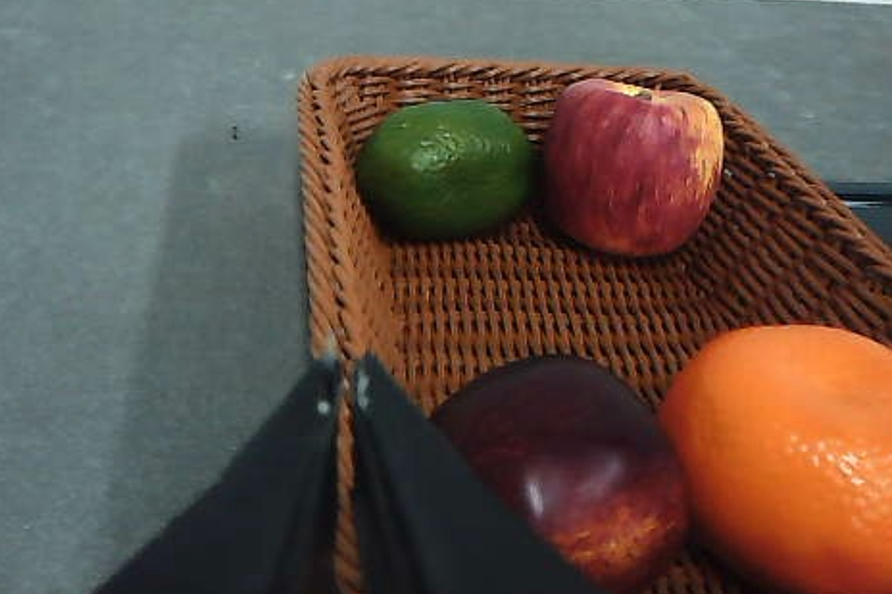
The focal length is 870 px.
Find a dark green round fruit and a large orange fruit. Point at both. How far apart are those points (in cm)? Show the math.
Dark green round fruit: at (446, 168), depth ≈ 34.5 cm
Large orange fruit: at (814, 454), depth ≈ 21.0 cm
Offset across the image ≈ 10.0 cm
Depth offset = 34.5 - 21.0 = 13.5 cm
Total distance = √(offset across the image² + depth offset²) = √(10.0² + 13.5²) = 16.8 cm
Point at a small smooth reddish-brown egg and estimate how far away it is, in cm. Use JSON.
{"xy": [571, 466], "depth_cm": 19.8}
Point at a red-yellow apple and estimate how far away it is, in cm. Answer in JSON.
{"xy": [635, 166], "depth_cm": 33.7}
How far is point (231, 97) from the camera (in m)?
0.516
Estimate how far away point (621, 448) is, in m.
0.204
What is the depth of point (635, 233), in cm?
34.7
